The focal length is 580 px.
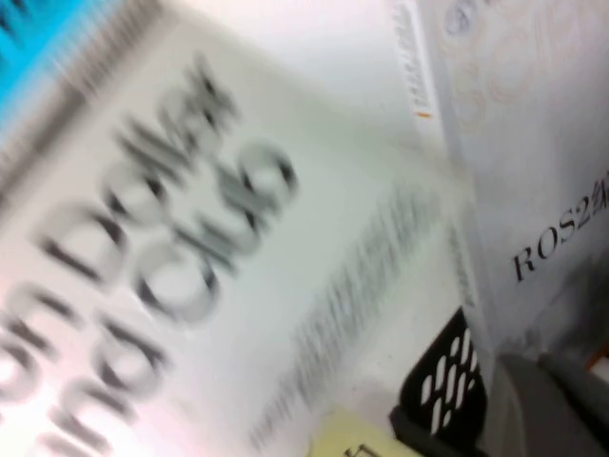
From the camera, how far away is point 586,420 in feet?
0.296

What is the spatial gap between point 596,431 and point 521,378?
0.053 feet

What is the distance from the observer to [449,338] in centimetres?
29.0

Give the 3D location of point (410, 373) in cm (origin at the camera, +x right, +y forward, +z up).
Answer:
(5.0, 27.1, -6.2)

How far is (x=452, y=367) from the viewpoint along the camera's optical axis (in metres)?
0.302

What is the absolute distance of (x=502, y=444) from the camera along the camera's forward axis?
10.7 cm

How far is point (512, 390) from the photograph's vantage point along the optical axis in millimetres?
100

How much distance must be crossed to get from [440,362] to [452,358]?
0.012 meters

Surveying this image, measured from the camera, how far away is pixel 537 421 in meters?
0.087

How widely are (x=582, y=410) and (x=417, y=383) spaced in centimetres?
18.9

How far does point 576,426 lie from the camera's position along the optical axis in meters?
0.086

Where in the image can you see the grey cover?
(190, 257)

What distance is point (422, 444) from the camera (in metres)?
0.258

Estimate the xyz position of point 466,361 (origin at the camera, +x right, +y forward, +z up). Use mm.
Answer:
(88, 312, -65)
